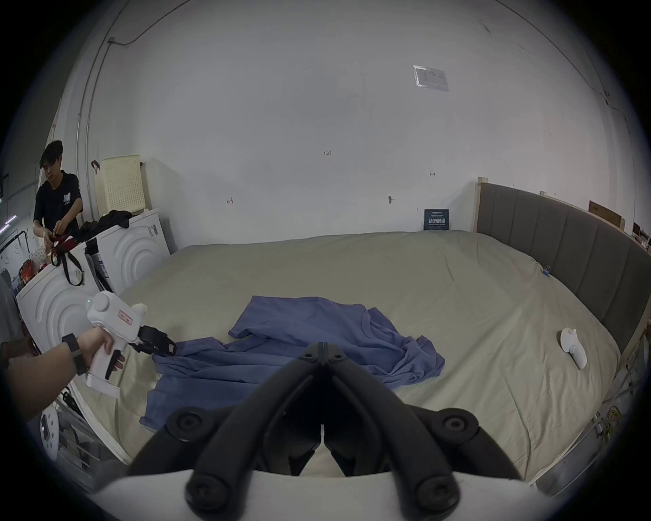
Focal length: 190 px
Relative to the camera, the point at (192, 303) sits at a depth of 54.5 cm.
The segment joining the point at (369, 327) and the point at (336, 246) has a length of 55.3 cm.
As the crow flies, the point at (349, 301) to the point at (173, 156) is 150.1 cm.
Measured from the camera, the farther of the point at (336, 246) and the point at (369, 327) is the point at (336, 246).
Judging by eye, the point at (173, 156) is 95.9 cm from the camera.
Seen from the camera, the point at (305, 220) lies at a depth of 111.3 cm.
The front-to-back separation from the point at (349, 301) back to the point at (267, 199) is 56.1 cm.
Between the point at (305, 220) and the point at (267, 199), the distance is 26.3 cm.
